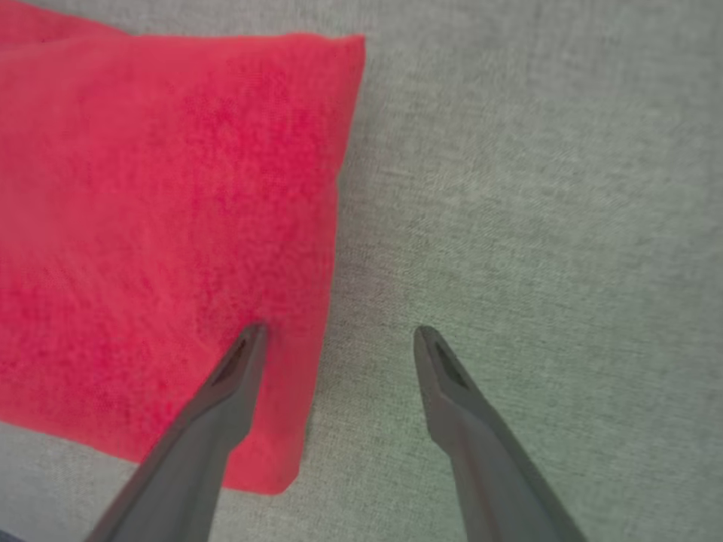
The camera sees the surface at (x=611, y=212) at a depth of 0.119 meters.
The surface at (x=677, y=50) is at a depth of 0.118 meters.
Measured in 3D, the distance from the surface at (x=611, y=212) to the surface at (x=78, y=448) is 0.212 meters.
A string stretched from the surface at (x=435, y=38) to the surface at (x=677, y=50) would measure 0.075 meters.
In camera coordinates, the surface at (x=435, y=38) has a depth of 0.119 meters.
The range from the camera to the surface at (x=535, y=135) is 0.119 meters.
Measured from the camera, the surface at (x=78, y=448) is 0.140 meters away.
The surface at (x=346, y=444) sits 0.129 meters from the camera.
